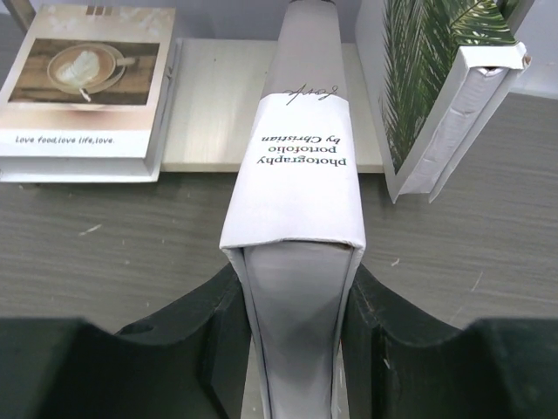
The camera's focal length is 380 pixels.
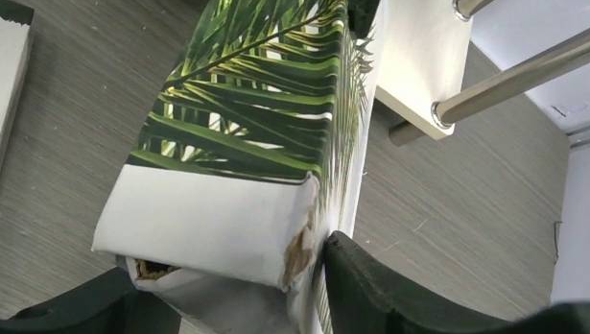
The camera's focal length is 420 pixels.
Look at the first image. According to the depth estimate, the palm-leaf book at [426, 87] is 290 millimeters from the camera.
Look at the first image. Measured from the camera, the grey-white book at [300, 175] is 121 millimeters away.
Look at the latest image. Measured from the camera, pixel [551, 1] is 572 millimeters away.
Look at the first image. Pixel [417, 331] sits 70 millimeters from the camera.
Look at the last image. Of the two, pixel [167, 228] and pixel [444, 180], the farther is pixel [444, 180].
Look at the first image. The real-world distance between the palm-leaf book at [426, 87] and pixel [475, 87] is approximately 52 millimeters.
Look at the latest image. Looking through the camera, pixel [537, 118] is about 661 millimeters away.
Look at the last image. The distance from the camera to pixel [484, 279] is 505 millimeters.
